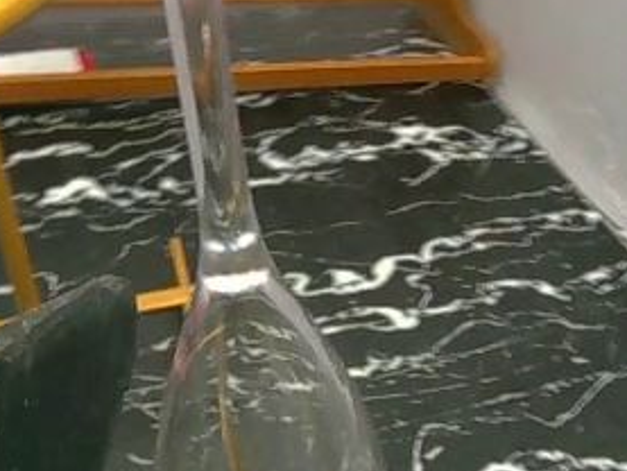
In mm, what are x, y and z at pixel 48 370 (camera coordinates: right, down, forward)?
(-33, 17, 119)

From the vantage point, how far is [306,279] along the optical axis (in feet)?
1.845

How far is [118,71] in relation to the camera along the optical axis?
0.705 m

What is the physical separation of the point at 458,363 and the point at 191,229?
200mm

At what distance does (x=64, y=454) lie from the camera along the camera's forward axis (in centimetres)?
12.5

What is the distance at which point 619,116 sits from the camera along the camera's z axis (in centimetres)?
62.5

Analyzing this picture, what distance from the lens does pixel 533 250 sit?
59.0cm

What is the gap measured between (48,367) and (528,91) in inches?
26.24

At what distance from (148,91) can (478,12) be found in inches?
12.13

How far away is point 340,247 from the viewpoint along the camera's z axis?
1.924 ft

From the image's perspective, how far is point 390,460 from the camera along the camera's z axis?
1.495ft

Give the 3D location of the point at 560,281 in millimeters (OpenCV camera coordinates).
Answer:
(161, 30, 566)

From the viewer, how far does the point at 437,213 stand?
619mm

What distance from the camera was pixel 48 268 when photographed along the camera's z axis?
56.4cm

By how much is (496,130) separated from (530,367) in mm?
261

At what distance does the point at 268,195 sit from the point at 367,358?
0.166 meters

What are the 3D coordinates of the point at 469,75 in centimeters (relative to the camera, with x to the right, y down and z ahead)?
(13.8, -14.0, 76.9)
